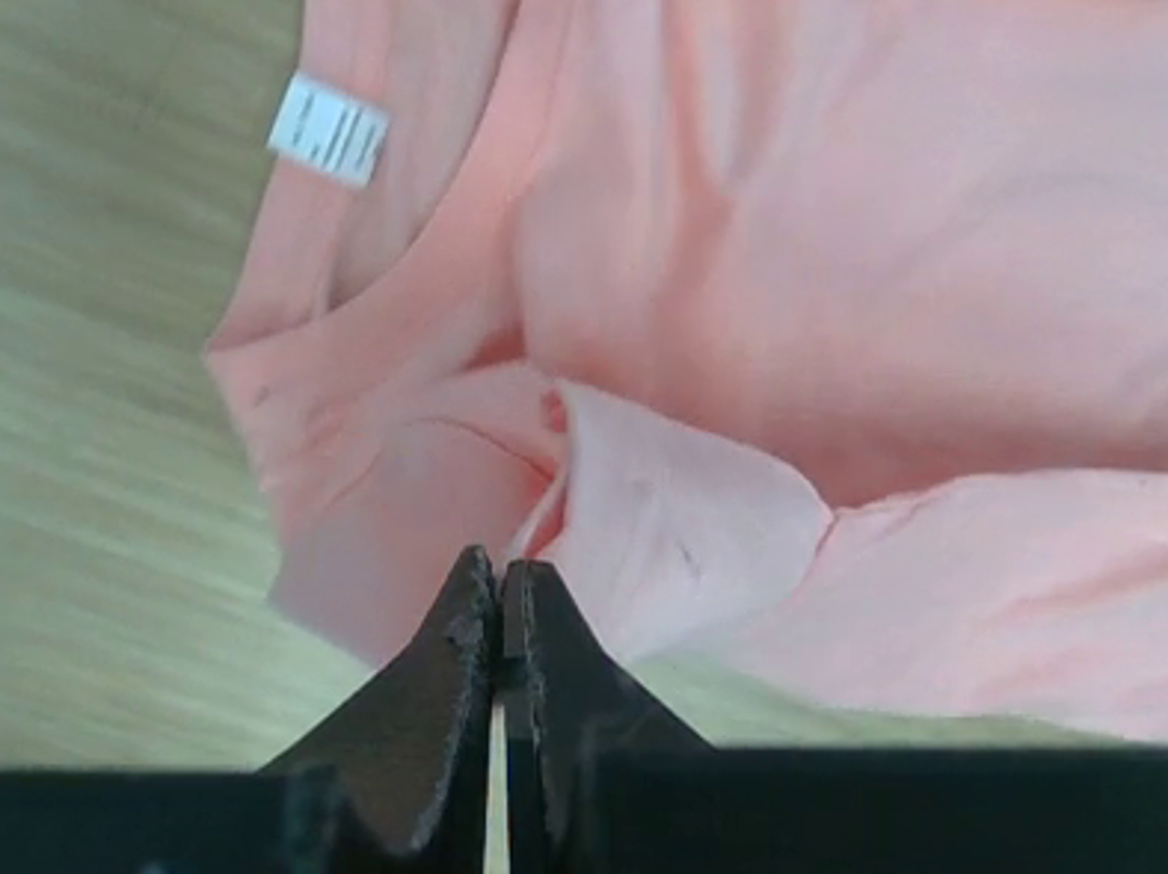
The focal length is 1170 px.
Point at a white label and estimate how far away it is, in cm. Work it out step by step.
Position in the image: (330, 128)
Opposite edges: (281, 110), (378, 152)
Span in the image = sqrt((378 - 281)^2 + (152 - 110)^2) = 106 px
Real span ≈ 3.4 cm
Distance = focal length * real span / span in the image = 1170 * 3.4 / 106 = 37.5 cm
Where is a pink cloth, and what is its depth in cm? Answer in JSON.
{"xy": [908, 241], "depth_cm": 42.6}
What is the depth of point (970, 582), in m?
0.441
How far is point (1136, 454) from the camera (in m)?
0.456
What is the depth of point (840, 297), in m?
0.424
